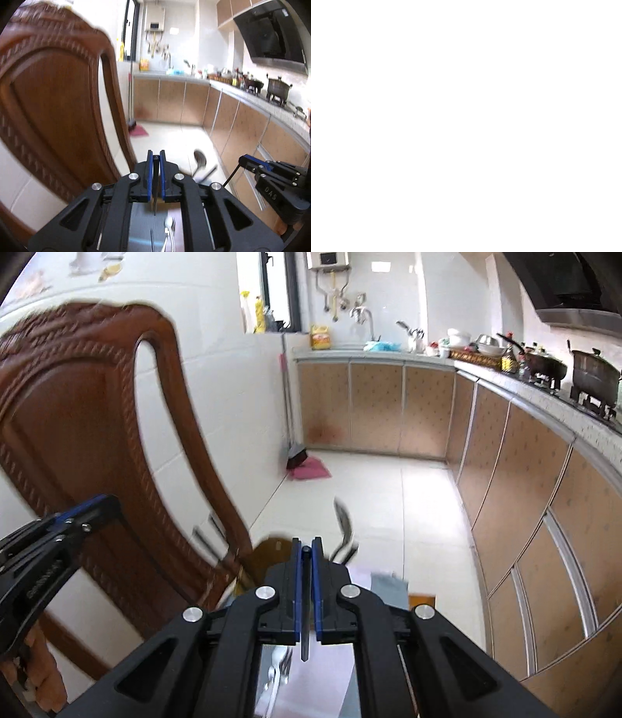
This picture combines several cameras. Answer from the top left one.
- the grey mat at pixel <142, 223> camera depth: 32.0 cm
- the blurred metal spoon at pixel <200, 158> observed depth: 34.3 cm
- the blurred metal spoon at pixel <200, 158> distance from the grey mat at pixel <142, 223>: 31.7 cm
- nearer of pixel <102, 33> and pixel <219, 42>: Pixel <102, 33>
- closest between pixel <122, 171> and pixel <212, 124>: Pixel <122, 171>
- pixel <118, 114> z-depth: 32.4 cm
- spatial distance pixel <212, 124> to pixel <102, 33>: 156.8 cm
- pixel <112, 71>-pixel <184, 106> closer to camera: Pixel <112, 71>
